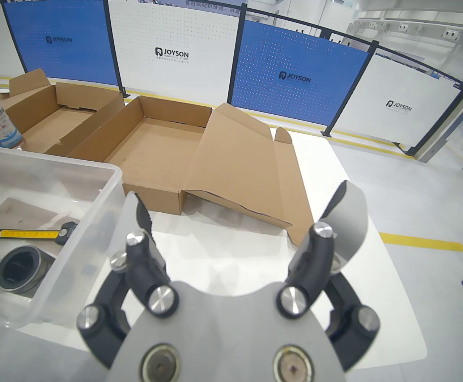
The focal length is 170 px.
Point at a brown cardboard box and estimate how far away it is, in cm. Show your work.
Pixel: (232, 163)
Endpoints: (92, 133), (303, 184)
Apparent size = √((303 − 92)² + (184 − 133)²) = 217 px
Actual size ≈ 48.1 cm
Distance from the camera = focal length × actual size / apparent size = 170 × 48.1 / 217 = 37.7 cm
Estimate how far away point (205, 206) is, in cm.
33.9
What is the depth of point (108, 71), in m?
2.191
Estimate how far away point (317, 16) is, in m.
2.163
